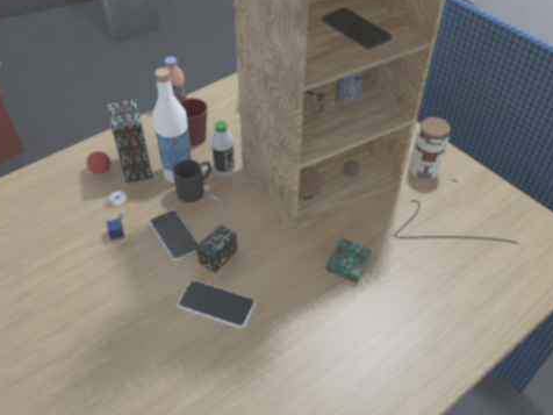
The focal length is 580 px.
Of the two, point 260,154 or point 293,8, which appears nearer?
point 293,8

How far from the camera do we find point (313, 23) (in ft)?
3.978

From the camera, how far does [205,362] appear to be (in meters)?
1.127

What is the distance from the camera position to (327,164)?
150.0 cm

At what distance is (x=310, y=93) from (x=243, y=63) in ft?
0.538

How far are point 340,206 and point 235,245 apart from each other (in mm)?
285

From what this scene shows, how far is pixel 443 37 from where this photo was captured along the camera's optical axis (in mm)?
1605

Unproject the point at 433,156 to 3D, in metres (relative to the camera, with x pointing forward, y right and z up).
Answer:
(1.418, 0.389, 0.126)

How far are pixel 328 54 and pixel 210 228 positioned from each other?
489mm

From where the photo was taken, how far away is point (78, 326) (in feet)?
3.873

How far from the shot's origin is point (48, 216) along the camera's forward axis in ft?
4.538

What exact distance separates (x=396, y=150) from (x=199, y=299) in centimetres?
60.3

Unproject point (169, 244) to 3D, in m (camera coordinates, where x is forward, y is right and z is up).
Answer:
(1.317, -0.245, -0.085)

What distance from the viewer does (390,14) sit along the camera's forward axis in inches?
48.90

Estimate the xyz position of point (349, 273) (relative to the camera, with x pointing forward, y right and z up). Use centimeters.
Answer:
(124.6, 15.8, -14.4)

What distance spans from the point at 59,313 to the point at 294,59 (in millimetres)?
704

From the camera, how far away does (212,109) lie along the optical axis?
166.6cm

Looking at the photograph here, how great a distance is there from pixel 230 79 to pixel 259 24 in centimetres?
67.2

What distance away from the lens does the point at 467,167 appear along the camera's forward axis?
151.2cm
